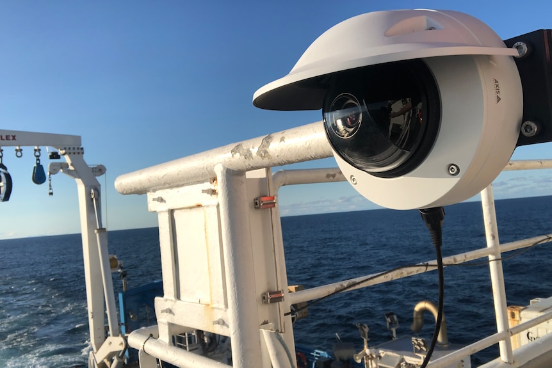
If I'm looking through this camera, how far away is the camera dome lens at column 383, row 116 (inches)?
around 18.1 inches
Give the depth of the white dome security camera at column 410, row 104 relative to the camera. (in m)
around 0.456 meters
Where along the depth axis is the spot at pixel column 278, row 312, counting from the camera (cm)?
around 64.9 centimeters
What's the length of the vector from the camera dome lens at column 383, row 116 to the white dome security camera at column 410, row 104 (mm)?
around 22 millimeters
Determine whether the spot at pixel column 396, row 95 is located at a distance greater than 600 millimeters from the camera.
no
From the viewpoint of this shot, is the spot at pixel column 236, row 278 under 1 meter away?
yes
